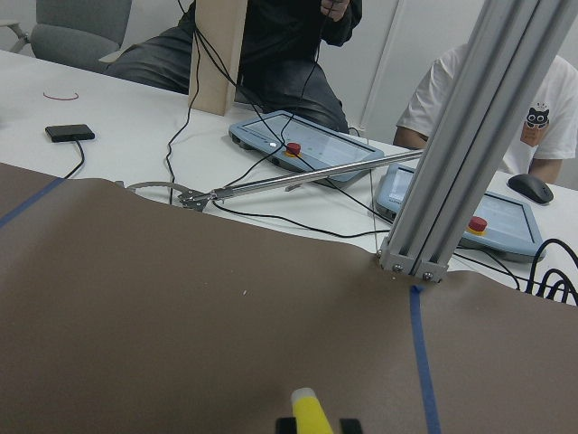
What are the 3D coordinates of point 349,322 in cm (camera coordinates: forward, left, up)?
(37.4, -5.4, -9.2)

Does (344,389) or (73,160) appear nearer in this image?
(344,389)

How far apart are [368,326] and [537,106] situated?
47.91 inches

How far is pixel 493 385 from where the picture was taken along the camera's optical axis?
346 millimetres

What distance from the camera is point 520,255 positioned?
2.368 ft

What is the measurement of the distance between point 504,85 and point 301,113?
0.874 metres

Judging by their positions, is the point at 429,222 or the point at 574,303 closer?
the point at 429,222

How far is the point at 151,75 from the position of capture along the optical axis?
3.765 ft

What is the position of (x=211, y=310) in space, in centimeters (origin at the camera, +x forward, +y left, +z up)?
(35.2, 6.5, -7.7)

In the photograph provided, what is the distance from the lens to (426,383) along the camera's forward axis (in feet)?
1.095

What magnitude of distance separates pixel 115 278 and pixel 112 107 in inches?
27.55

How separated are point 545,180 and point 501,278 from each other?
33.47 inches

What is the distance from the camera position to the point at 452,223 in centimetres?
40.8

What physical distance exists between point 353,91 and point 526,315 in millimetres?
1976

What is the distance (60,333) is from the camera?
303 mm

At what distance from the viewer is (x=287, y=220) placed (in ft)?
2.284

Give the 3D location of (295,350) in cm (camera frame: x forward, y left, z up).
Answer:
(33.4, -0.5, -10.5)

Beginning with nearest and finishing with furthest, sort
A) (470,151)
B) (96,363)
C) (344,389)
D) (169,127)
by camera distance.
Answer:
(96,363) < (344,389) < (470,151) < (169,127)

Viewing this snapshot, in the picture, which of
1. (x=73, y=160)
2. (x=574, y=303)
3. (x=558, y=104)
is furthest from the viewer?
(x=558, y=104)

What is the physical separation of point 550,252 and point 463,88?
592mm

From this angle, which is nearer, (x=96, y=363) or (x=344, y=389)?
(x=96, y=363)

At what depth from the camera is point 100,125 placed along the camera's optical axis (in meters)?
0.852

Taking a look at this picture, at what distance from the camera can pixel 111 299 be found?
339 millimetres
